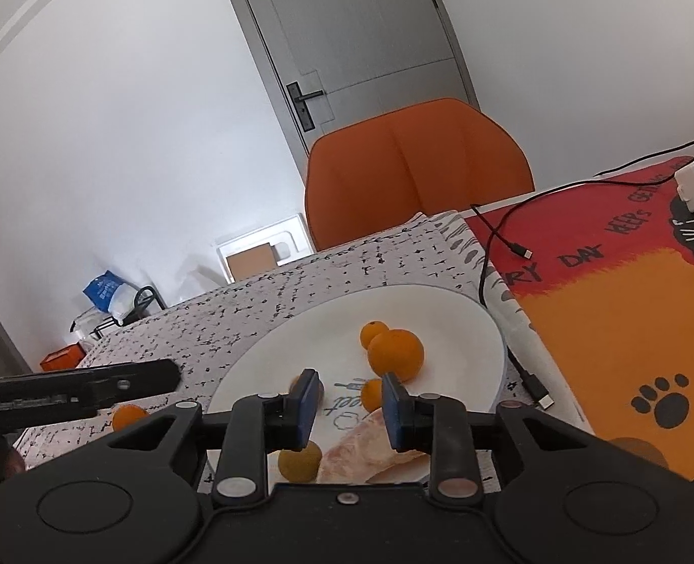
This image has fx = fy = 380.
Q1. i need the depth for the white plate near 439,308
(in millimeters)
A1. about 275 millimeters

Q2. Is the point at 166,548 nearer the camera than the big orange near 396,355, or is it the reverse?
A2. the point at 166,548

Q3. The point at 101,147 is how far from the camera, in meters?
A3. about 1.593 meters

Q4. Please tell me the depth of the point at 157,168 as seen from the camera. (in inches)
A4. about 65.7 inches

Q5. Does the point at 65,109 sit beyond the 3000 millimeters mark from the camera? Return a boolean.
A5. false

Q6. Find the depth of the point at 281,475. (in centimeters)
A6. about 21.3 centimeters

